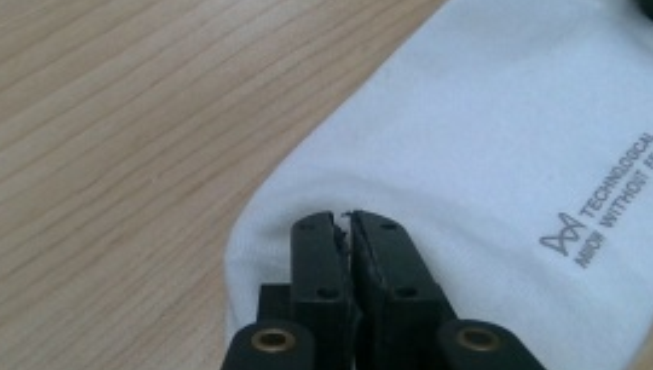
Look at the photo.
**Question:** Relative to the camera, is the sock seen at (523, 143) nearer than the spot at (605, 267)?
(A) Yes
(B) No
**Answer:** B

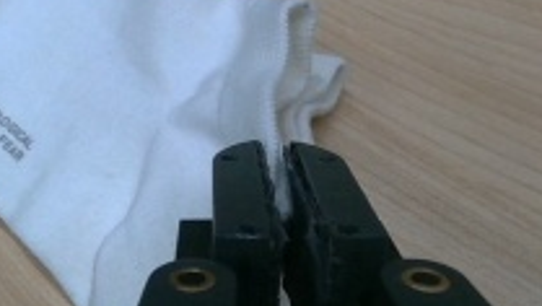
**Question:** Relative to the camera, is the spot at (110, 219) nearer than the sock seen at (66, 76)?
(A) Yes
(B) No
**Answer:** A

